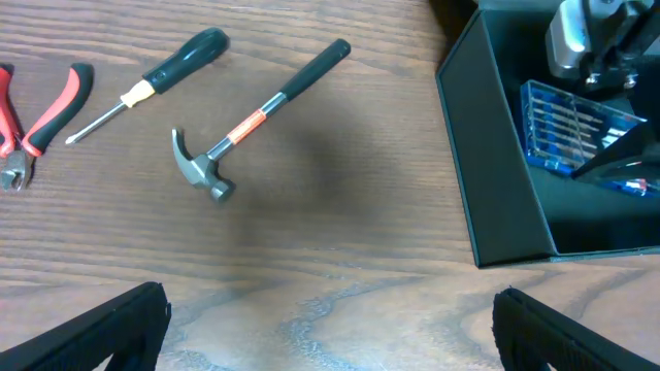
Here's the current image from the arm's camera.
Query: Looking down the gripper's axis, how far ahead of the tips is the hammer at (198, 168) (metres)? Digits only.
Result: 0.157
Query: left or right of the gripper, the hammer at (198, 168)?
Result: left
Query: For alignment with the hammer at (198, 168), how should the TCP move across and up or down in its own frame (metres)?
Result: left 0.098 / down 0.025
